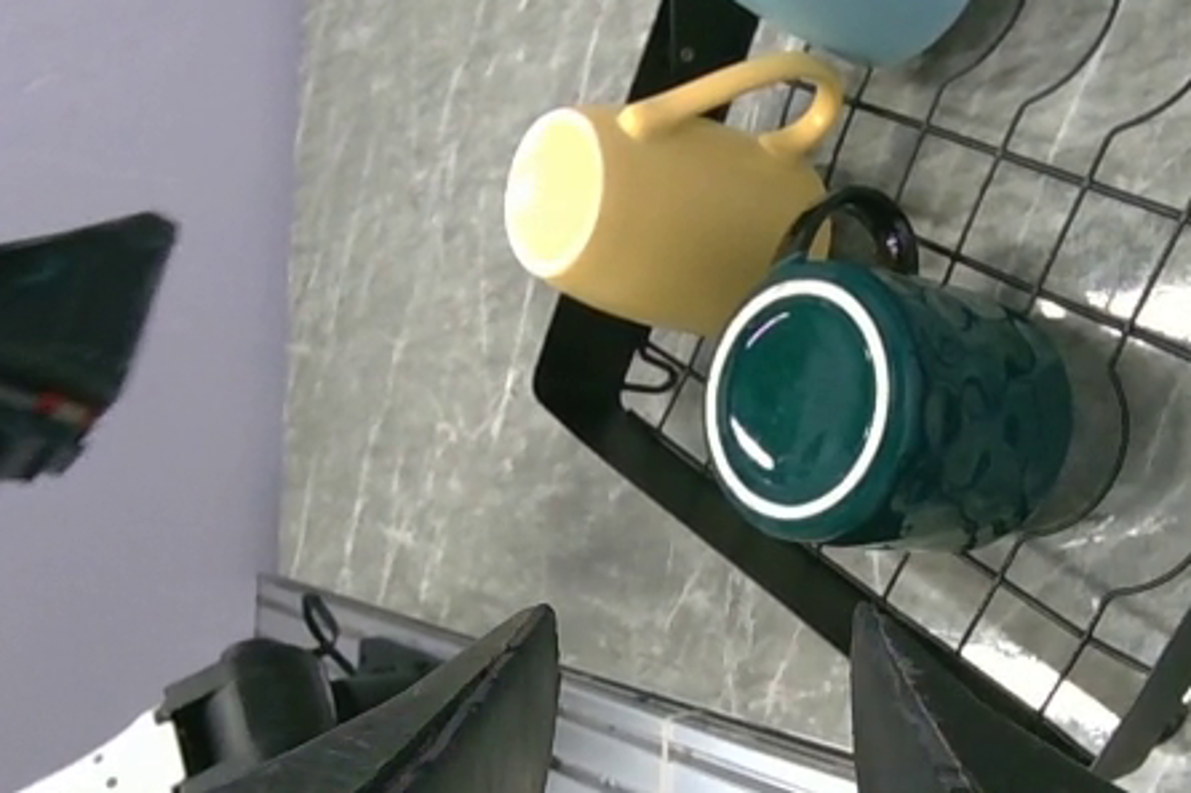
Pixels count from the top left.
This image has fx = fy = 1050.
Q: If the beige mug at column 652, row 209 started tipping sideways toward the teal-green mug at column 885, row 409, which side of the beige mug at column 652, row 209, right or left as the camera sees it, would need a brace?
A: Right.
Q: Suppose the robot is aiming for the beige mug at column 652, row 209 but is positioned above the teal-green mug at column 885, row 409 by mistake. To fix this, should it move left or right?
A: Left.
